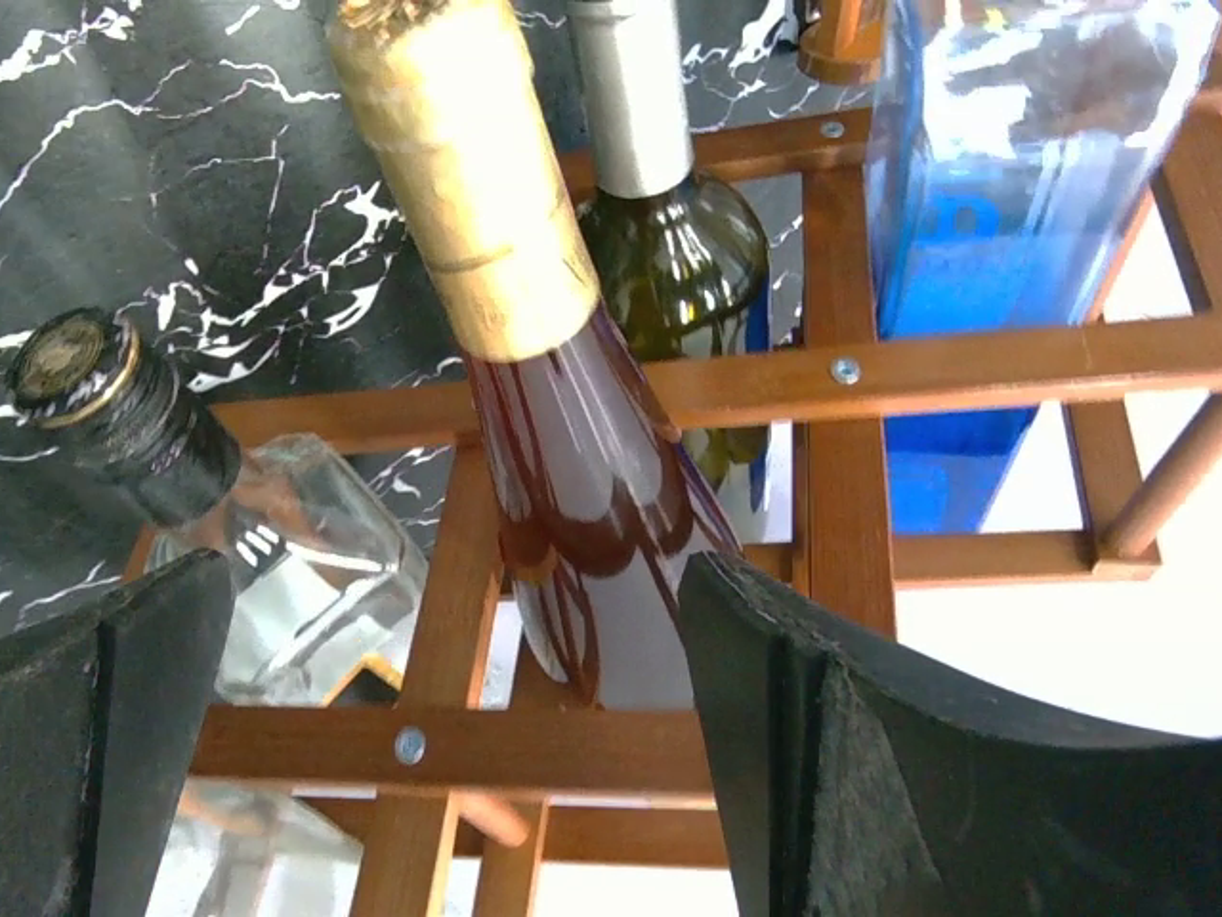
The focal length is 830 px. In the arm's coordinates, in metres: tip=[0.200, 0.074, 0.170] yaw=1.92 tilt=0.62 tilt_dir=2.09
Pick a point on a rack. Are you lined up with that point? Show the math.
Rack: pixel (541, 749)
Where the gripper would land if lowered vertically: (148, 214)
Error right in the picture ≈ 0.012 m
Error up in the picture ≈ -0.064 m
Picture right, in the arm's axes = (cos(yaw), sin(yaw)) = (cos(1.92), sin(1.92)) = (-0.342, 0.940)
Picture up, in the arm's axes = (-sin(yaw), cos(yaw)) = (-0.940, -0.342)
Move = error right × picture right + error up × picture up = 0.012 × (-0.342, 0.940) + (-0.064) × (-0.940, -0.342) = (0.056, 0.033) m
Target = tip + move = (0.200, 0.074) + (0.056, 0.033) = (0.256, 0.107) m
Length of the move = √(0.056² + 0.033²) = 0.065 m
Lined up (within 0.02 m)? 0.065 ≥ 0.02, so no
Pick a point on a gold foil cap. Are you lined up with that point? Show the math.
Gold foil cap: pixel (434, 62)
Where the gripper would land if lowered vertically: (148, 214)
Error right in the picture ≈ 0.014 m
Error up in the picture ≈ 0.077 m
Picture right, in the arm's axes = (cos(yaw), sin(yaw)) = (cos(1.92), sin(1.92)) = (-0.342, 0.940)
Picture up, in the arm's axes = (-sin(yaw), cos(yaw)) = (-0.940, -0.342)
Move = error right × picture right + error up × picture up = 0.014 × (-0.342, 0.940) + 0.077 × (-0.940, -0.342) = (-0.077, -0.013) m
Target = tip + move = (0.200, 0.074) + (-0.077, -0.013) = (0.123, 0.061) m
Length of the move = √((-0.077)² + (-0.013)²) = 0.078 m
Lined up (within 0.02 m)? 0.078 ≥ 0.02, so no
